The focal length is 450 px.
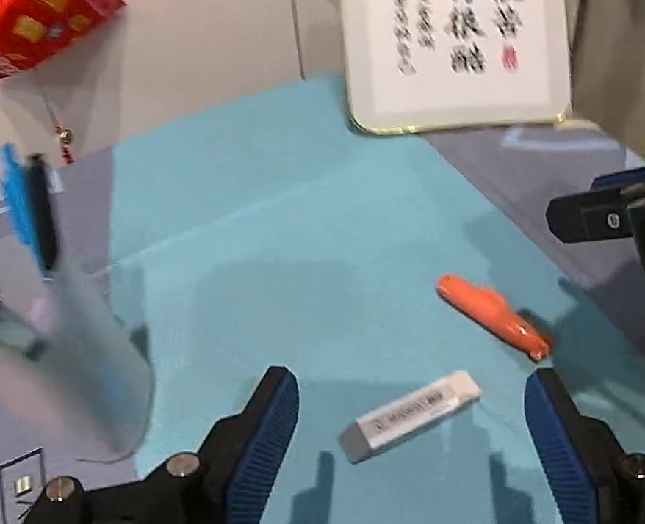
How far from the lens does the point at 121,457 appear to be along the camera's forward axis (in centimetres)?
19.4

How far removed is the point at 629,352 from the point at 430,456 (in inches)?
4.55

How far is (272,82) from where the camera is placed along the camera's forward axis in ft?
2.09

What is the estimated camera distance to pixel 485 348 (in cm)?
20.5

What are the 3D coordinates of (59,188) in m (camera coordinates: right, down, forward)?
(-0.262, -0.069, 0.385)

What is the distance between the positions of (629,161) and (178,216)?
1.148 feet

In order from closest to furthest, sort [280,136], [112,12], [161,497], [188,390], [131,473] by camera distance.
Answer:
[161,497] → [131,473] → [188,390] → [280,136] → [112,12]

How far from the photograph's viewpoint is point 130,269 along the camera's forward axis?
0.29 metres

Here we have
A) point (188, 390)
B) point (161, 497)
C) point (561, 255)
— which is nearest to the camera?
point (161, 497)

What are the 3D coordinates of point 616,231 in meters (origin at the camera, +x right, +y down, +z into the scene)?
(0.096, -0.010, 0.126)

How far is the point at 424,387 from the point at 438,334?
0.100 feet

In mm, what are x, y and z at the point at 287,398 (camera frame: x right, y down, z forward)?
(-10, 35, 114)

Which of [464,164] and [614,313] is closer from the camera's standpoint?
[614,313]

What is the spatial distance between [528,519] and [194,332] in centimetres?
19.0

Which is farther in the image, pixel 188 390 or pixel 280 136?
pixel 280 136

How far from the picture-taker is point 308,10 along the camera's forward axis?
57.5cm

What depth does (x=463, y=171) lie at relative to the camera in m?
0.30

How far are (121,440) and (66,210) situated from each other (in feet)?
0.80

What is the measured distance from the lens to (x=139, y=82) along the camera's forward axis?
571 mm

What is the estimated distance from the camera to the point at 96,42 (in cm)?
50.9

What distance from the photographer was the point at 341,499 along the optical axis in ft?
0.55

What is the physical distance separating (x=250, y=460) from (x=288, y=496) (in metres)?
0.10
